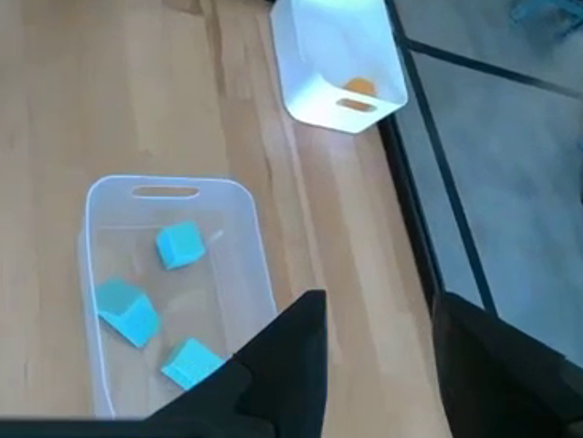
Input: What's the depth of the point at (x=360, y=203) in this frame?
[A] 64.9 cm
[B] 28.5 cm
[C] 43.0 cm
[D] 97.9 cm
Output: [A] 64.9 cm
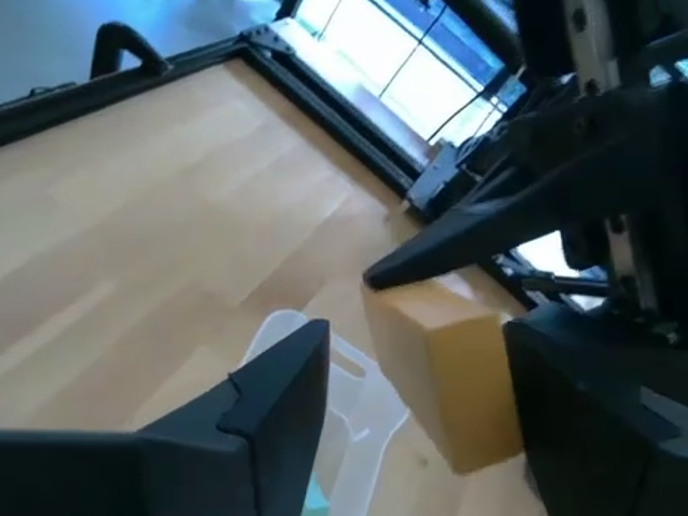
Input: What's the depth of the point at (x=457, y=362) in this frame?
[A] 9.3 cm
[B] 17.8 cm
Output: [A] 9.3 cm
